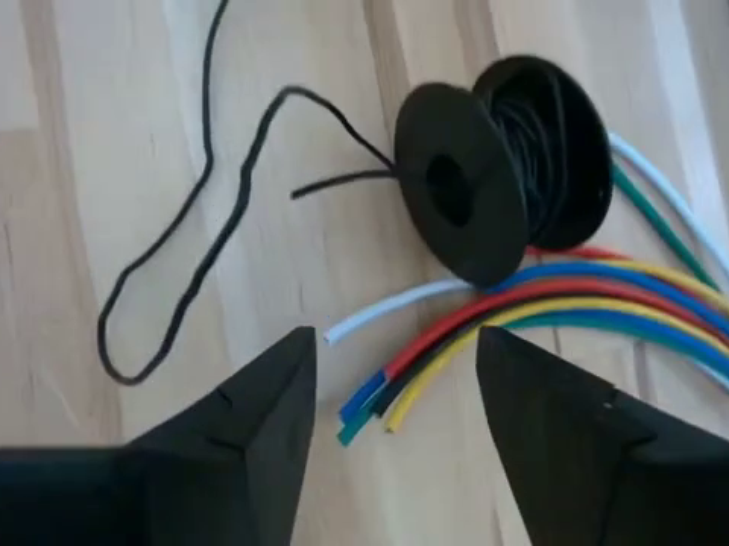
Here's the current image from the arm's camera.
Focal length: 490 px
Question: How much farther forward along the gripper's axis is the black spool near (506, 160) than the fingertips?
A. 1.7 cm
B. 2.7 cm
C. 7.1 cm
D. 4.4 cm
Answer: D

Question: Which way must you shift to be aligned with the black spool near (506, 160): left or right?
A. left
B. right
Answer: B

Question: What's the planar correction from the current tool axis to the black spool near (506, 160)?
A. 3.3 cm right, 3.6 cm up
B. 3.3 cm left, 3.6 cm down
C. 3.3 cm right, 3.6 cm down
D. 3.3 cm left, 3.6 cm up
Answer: A

